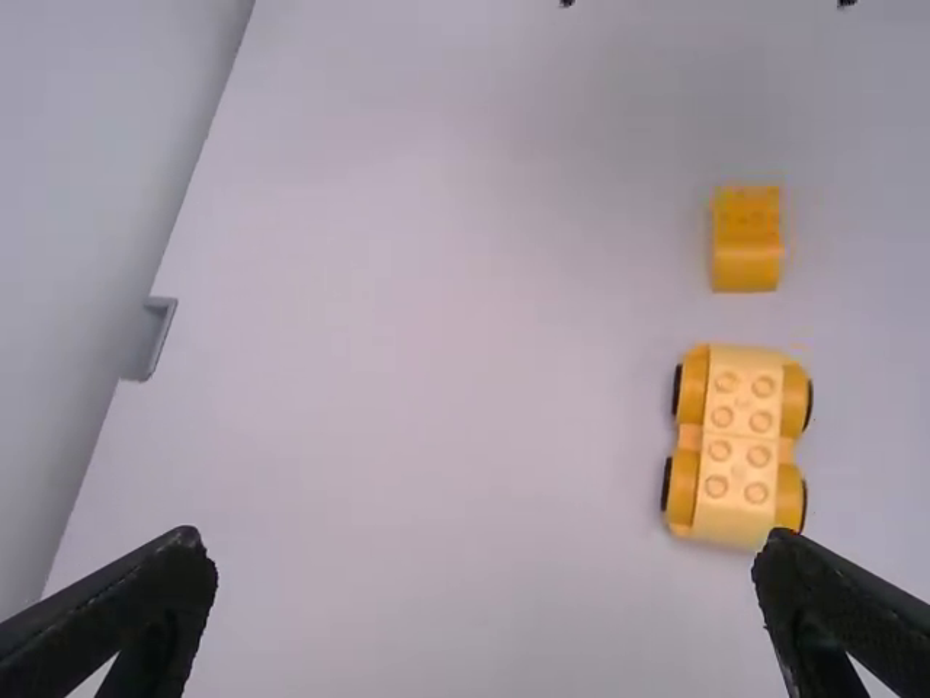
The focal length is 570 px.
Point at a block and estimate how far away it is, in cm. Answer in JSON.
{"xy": [749, 240], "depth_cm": 29.2}
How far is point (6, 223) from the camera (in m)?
0.36
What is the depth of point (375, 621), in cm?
30.5
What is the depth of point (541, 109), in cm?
38.3
